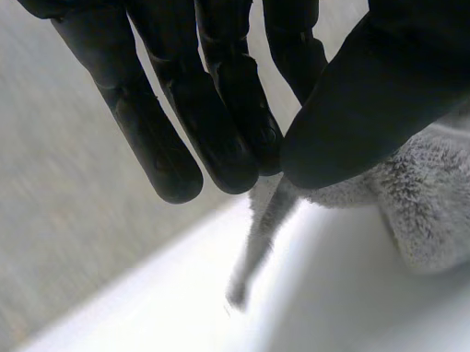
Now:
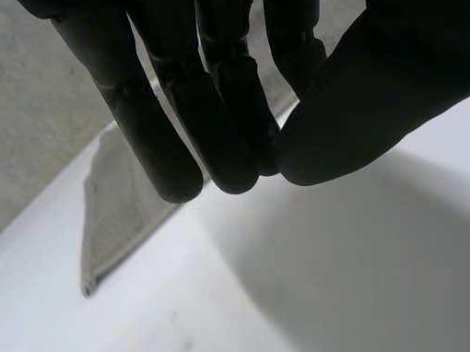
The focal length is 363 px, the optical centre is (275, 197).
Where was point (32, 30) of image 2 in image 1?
[107, 170]
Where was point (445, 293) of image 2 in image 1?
out of view
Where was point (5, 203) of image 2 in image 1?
[30, 321]
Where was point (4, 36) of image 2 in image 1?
[82, 173]
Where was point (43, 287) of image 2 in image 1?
out of view
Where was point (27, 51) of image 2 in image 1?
[97, 186]
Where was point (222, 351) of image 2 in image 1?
out of view
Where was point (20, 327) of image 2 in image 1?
out of view
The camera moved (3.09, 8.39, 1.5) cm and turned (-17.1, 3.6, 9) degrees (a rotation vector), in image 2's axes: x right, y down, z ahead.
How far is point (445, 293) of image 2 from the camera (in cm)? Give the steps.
Same point in image 1: out of view, so can't triangulate
Depth by eye ≈ 12.4 cm
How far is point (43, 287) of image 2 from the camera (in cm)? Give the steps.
Same point in image 1: out of view, so can't triangulate
Depth by eye ≈ 31.4 cm
